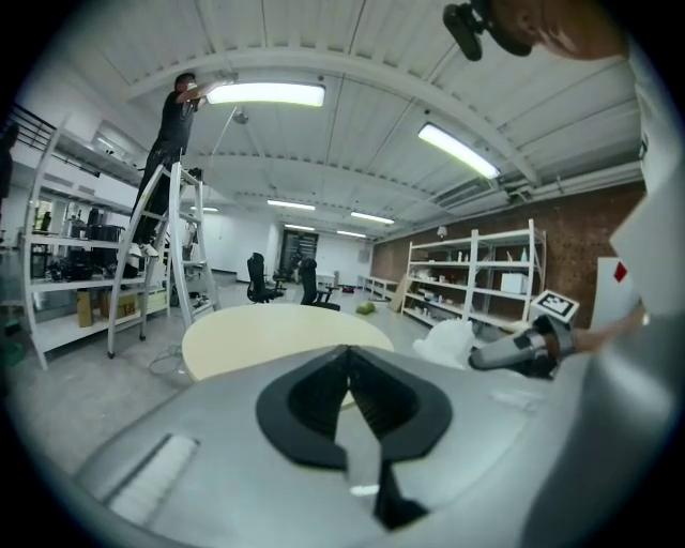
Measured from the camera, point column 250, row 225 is 450 cm away.
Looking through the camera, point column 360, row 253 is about 549 cm away.
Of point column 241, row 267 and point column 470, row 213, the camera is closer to point column 470, row 213.
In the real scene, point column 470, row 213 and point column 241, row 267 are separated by 627 cm, point to point.
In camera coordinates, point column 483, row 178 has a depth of 156 cm.
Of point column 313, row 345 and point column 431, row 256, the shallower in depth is point column 313, row 345.
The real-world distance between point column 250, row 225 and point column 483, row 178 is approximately 555 cm.
